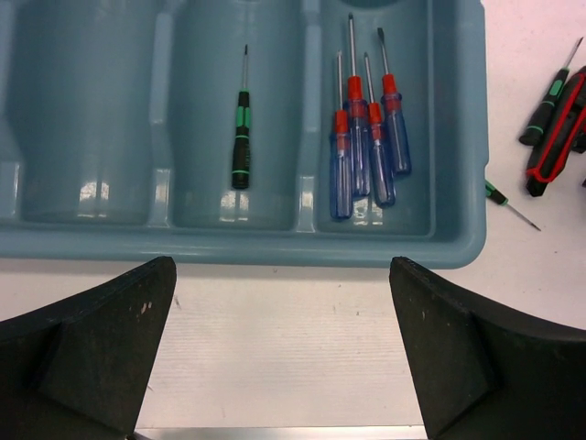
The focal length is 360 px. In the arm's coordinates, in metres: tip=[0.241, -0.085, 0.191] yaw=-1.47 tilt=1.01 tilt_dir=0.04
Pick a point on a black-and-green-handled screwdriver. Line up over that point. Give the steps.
Black-and-green-handled screwdriver: at (241, 156)
Where the gripper would land: (275, 267)
Error right in the image ≈ -0.030 m
Error up in the image ≈ 0.103 m
Image right, in the arm's axes = (cos(yaw), sin(yaw)) = (cos(-1.47), sin(-1.47)) = (0.101, -0.995)
Image up, in the arm's axes = (-sin(yaw), cos(yaw)) = (0.995, 0.101)
Move = error right × image right + error up × image up = -0.030 × (0.101, -0.995) + 0.103 × (0.995, 0.101) = (0.099, 0.040) m
Target = tip + move = (0.241, -0.085) + (0.099, 0.040) = (0.340, -0.045) m
Length of the move = √(0.099² + 0.040²) = 0.107 m
Lined up before moving (within 0.02 m)? 0.107 ≥ 0.02, so no
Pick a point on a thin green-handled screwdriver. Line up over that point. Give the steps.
Thin green-handled screwdriver: at (493, 192)
Where the gripper would land: (275, 267)
Error right in the image ≈ 0.225 m
Error up in the image ≈ 0.074 m
Image right, in the arm's axes = (cos(yaw), sin(yaw)) = (cos(-1.47), sin(-1.47)) = (0.101, -0.995)
Image up, in the arm's axes = (-sin(yaw), cos(yaw)) = (0.995, 0.101)
Move = error right × image right + error up × image up = 0.225 × (0.101, -0.995) + 0.074 × (0.995, 0.101) = (0.096, -0.216) m
Target = tip + move = (0.241, -0.085) + (0.096, -0.216) = (0.337, -0.301) m
Length of the move = √(0.096² + (-0.216)²) = 0.236 m
Lined up before moving (within 0.02 m)? 0.236 ≥ 0.02, so no
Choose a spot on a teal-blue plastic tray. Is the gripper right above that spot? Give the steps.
Teal-blue plastic tray: at (119, 89)
Where the gripper would land: (275, 267)
Error right in the image ≈ -0.144 m
Error up in the image ≈ 0.166 m
Image right, in the arm's axes = (cos(yaw), sin(yaw)) = (cos(-1.47), sin(-1.47)) = (0.101, -0.995)
Image up, in the arm's axes = (-sin(yaw), cos(yaw)) = (0.995, 0.101)
Move = error right × image right + error up × image up = -0.144 × (0.101, -0.995) + 0.166 × (0.995, 0.101) = (0.151, 0.160) m
Target = tip + move = (0.241, -0.085) + (0.151, 0.160) = (0.392, 0.075) m
Length of the move = √(0.151² + 0.160²) = 0.220 m
Lined up (within 0.02 m)? 0.220 ≥ 0.02, so no
